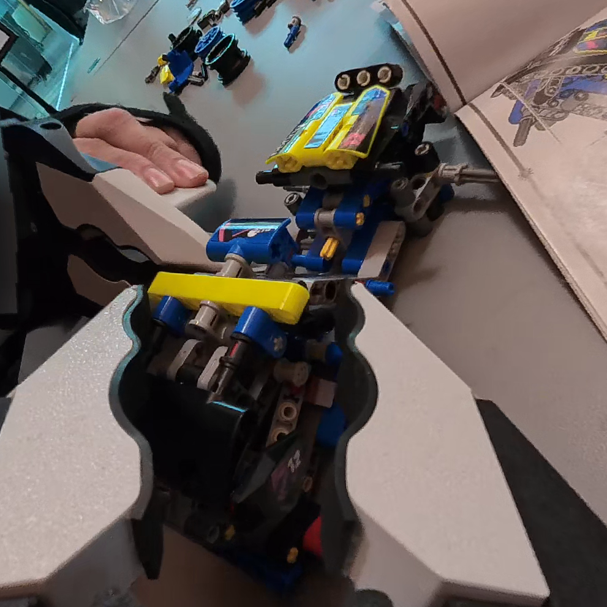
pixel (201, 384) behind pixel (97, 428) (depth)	4.5 cm
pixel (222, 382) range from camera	12.3 cm
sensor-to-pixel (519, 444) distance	8.6 cm
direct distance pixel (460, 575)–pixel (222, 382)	7.3 cm
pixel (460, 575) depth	6.4 cm
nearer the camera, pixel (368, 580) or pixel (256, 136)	pixel (368, 580)
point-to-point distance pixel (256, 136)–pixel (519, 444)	27.8 cm
